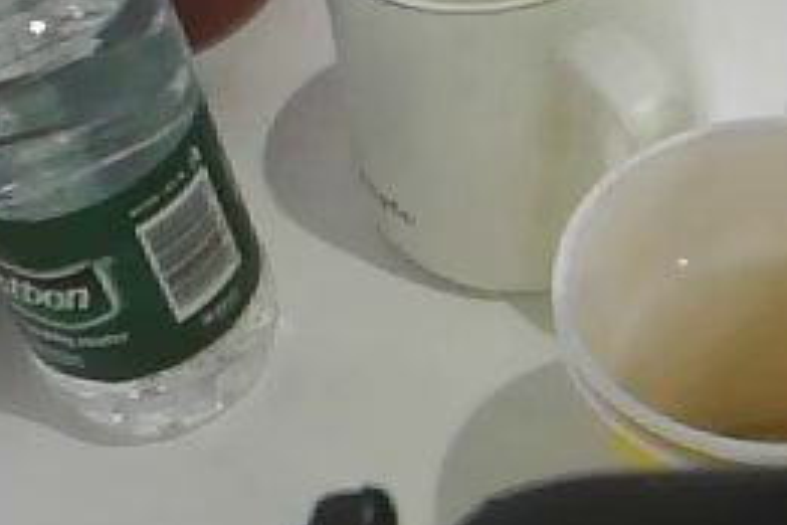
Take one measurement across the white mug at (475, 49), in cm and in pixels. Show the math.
Physical size ≈ 7.8 cm
Endpoints: (342, 70), (685, 18)
Size in the image = sqrt((685 - 342)^2 + (70 - 18)^2) = 347 px
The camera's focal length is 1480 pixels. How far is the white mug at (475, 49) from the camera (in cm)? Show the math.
Depth = focal length * physical size / size in the image = 1480 * 7.8 / 347 = 33.3 cm
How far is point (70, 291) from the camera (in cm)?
30.8
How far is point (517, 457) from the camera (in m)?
0.327
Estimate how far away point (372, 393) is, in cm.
34.6
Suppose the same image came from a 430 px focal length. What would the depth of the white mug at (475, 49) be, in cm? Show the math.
Depth = focal length * physical size / size in the image = 430 * 7.8 / 347 = 9.7 cm
